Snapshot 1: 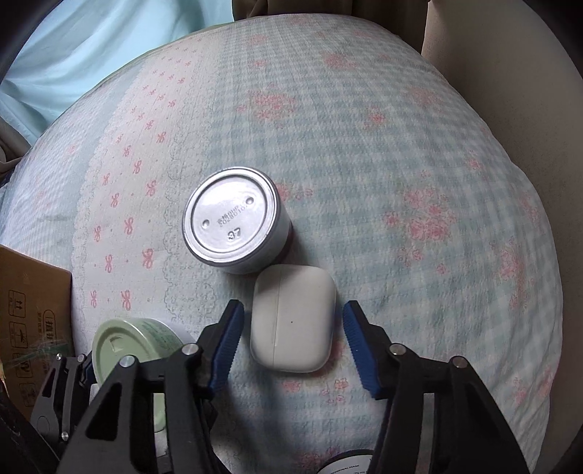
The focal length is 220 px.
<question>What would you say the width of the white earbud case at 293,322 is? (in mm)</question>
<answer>43</answer>
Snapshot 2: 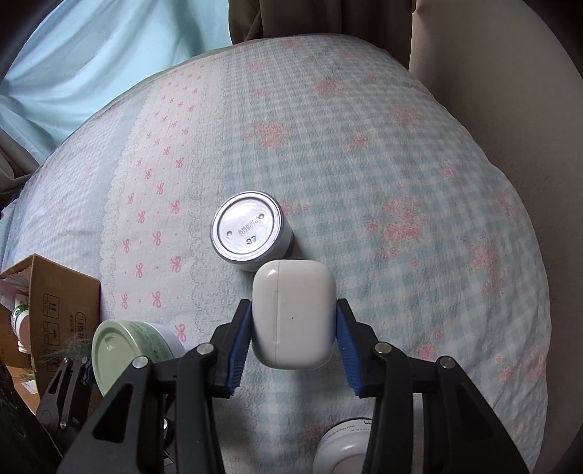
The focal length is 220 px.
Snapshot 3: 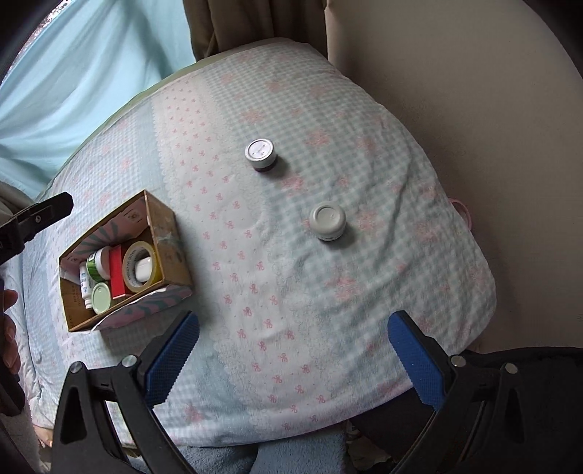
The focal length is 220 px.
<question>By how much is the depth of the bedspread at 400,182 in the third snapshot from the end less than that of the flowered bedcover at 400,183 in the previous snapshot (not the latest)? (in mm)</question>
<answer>42</answer>
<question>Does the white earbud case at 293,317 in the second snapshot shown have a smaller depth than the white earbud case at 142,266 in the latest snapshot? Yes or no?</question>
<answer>Yes</answer>
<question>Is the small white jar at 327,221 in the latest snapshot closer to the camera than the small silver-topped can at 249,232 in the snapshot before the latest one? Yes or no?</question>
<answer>No</answer>
